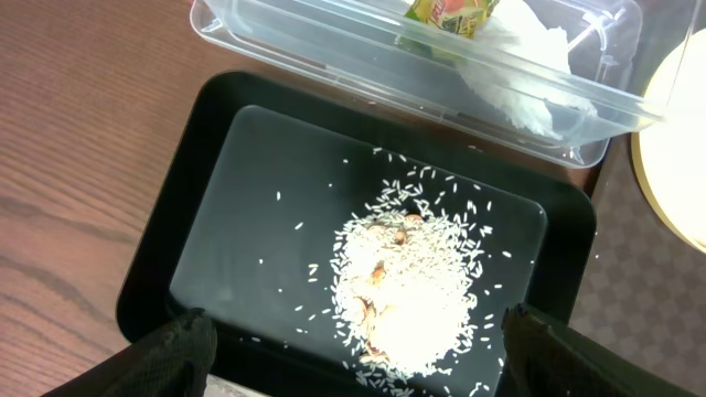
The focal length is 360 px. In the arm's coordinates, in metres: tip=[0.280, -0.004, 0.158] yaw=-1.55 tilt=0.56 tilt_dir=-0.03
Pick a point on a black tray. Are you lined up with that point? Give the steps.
Black tray: at (280, 145)
Spot straight below the gripper: (347, 270)
Offset right in the picture ≈ -0.050 m
Offset up in the picture ≈ 0.091 m
Picture right, in the arm's axes = (cos(yaw), sin(yaw)) = (cos(-1.55), sin(-1.55)) = (0.021, -1.000)
Picture up, in the arm's axes = (-sin(yaw), cos(yaw)) = (1.000, 0.021)
Move = offset right × picture right + offset up × picture up = -0.050 × (0.021, -1.000) + 0.091 × (1.000, 0.021) = (0.090, 0.052) m
Target = tip + move = (0.280, -0.004) + (0.090, 0.052) = (0.370, 0.048) m
Length of the move = √(0.090² + 0.052²) = 0.104 m
Lined up (within 0.02 m)? 0.104 ≥ 0.02, so no
